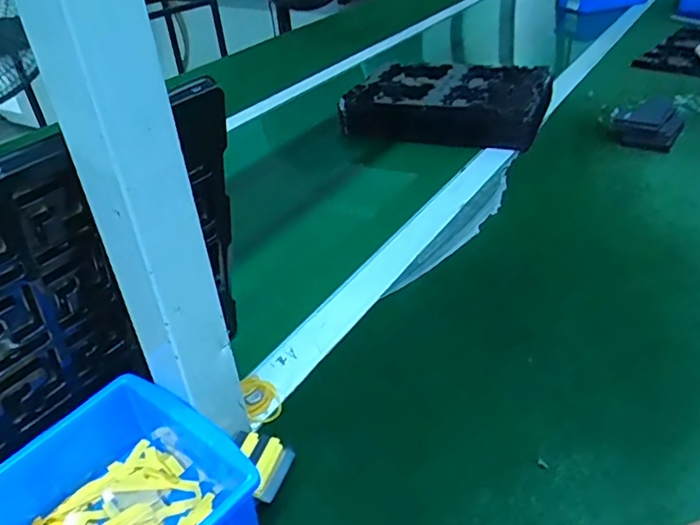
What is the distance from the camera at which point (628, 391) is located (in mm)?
427

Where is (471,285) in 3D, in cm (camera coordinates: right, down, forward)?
(12.2, 2.3, 57.6)

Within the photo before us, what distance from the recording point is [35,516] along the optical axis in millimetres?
364

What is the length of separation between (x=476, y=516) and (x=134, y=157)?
0.30 meters

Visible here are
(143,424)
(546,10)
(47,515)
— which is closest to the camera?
(47,515)

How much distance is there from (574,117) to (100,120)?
2.461 ft

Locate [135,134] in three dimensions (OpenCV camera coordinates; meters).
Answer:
(-0.104, -0.062, 0.278)

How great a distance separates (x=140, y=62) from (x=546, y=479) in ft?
1.15

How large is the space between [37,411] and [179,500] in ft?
0.35

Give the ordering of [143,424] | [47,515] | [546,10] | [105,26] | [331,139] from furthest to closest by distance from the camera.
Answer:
1. [546,10]
2. [331,139]
3. [143,424]
4. [47,515]
5. [105,26]

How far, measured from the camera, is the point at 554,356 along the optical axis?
0.48 meters

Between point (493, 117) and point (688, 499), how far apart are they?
1.846ft

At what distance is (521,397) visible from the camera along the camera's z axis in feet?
1.48

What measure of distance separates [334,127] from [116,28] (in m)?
0.67

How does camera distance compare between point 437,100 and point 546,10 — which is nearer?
point 437,100

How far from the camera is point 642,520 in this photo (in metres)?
0.35

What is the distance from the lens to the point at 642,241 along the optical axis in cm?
61.2

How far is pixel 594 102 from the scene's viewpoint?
84.9 centimetres

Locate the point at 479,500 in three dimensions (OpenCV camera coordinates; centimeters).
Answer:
(8.5, 15.7, 37.9)

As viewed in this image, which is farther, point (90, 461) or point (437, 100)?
point (437, 100)

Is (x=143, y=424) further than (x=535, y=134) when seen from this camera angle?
No

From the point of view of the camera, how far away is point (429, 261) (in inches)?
23.42

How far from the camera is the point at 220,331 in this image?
370mm
